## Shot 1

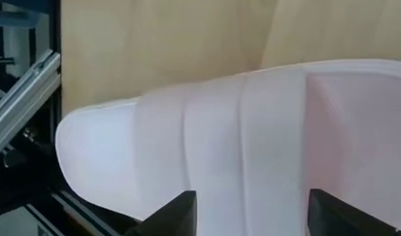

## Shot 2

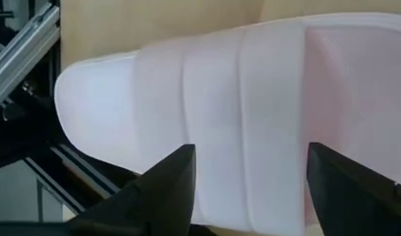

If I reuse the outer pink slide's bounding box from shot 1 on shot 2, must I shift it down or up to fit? up
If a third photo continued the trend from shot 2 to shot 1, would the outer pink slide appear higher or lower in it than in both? lower
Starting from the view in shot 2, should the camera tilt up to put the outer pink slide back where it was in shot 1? yes
